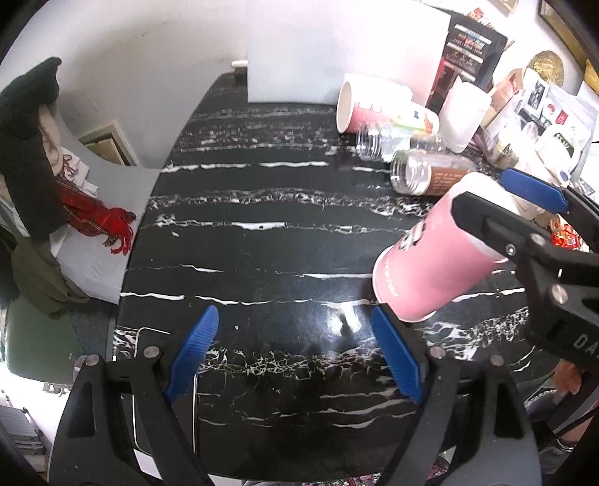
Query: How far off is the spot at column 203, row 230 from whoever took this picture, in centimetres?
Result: The spot at column 203, row 230 sits 25.1 centimeters from the camera.
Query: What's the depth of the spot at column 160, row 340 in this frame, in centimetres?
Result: In this image, the depth of the spot at column 160, row 340 is roughly 18.3 centimeters.
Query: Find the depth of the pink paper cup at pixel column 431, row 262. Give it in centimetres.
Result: The range from the camera to the pink paper cup at pixel column 431, row 262 is 14.1 centimeters.
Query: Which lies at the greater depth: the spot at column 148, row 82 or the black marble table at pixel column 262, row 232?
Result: Comparing the black marble table at pixel column 262, row 232 and the spot at column 148, row 82, the more distant object is the spot at column 148, row 82.
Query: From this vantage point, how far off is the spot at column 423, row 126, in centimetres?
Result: The z-distance from the camera to the spot at column 423, row 126 is 29.2 centimeters.
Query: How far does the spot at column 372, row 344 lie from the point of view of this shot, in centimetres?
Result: The range from the camera to the spot at column 372, row 344 is 19.6 centimeters.
